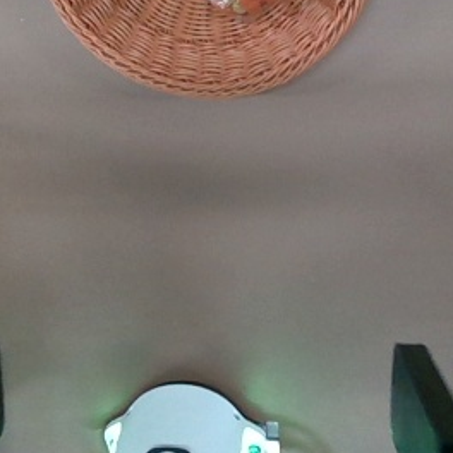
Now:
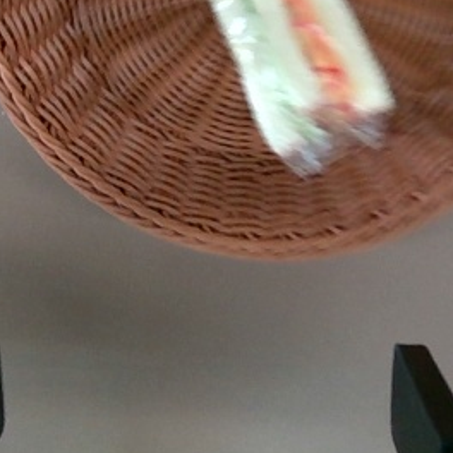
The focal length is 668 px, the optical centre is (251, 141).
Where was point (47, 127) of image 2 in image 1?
[87, 26]
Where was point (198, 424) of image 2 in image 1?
[204, 246]
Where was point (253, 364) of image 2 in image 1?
[235, 194]
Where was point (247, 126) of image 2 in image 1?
[208, 20]
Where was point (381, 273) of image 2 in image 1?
[309, 115]
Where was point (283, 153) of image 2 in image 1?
[213, 0]
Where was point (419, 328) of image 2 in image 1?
[341, 153]
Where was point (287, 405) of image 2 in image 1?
[262, 223]
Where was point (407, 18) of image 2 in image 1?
out of view
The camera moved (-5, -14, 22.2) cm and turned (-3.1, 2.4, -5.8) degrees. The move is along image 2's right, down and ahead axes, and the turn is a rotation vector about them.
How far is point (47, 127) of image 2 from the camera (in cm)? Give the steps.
Match in image 1: (87, 26)
Lens distortion: small
Corrected for the turn = (87, 26) rotated by (3.1, -2.4, 5.8) degrees = (70, -31)
Shift in y = -31 − 127 = -158 px
Pixels from centre = -31 − 141 = -172 px
Depth = (focal length × move down − pixels from centre × move ahead) / shift = (668 × (-14) − (-172) × 22.2) / (-158) = (-9352 − (-3818.4)) / (-158) = -5533.6 / (-158) = 35.0 cm
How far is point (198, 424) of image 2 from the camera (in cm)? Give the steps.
Match in image 1: (204, 246)
Lens distortion: small
Corrected for the turn = (204, 246) rotated by (3.1, -2.4, 5.8) degrees = (168, 203)
Shift in y = 203 − 424 = -221 px
Pixels from centre = 203 − 141 = 62 px
Depth = (focal length × move down − pixels from centre × move ahead) / shift = (668 × (-14) − 62 × 22.2) / (-221) = (-9352 − 1376.4) / (-221) = -10728.4 / (-221) = 48.5 cm
